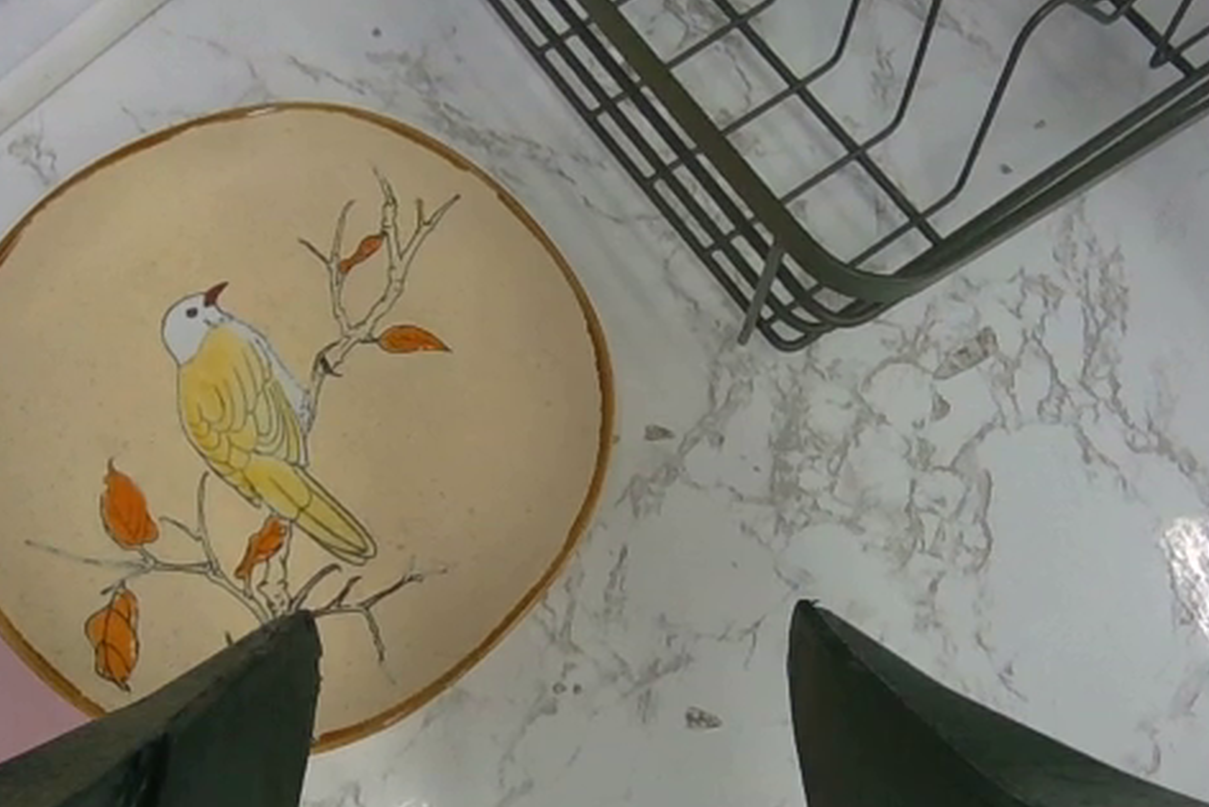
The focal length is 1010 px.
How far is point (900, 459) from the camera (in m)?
0.320
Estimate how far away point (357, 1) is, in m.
0.357
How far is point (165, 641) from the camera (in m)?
0.292
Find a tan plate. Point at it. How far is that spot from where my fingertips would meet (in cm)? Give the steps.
Where the fingertips would meet: at (548, 636), depth ≈ 14.9 cm
Tan plate: at (275, 367), depth ≈ 31.3 cm
Ahead = object depth - fingertip depth = 31.3 - 14.9 = 16.4 cm
Right of the fingertips ≈ -8.7 cm
Down from the fingertips ≈ -6.3 cm
Distance = sqrt(ahead^2 + right^2 + down^2) = sqrt(16.4^2 + (-8.7)^2 + (-6.3)^2) = 19.6 cm
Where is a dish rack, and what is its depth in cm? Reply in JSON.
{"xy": [849, 85], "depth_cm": 35.2}
